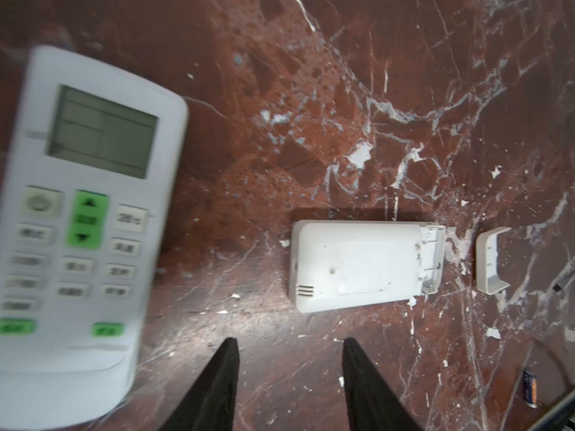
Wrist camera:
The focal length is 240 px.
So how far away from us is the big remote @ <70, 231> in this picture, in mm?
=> roughly 100 millimetres
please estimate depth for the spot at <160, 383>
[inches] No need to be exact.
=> roughly 5 inches
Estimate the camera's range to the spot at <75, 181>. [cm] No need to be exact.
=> roughly 10 centimetres
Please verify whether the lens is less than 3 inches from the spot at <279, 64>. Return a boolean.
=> false
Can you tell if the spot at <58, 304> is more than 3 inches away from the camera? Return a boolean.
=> true
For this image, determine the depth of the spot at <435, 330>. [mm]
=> roughly 217 millimetres
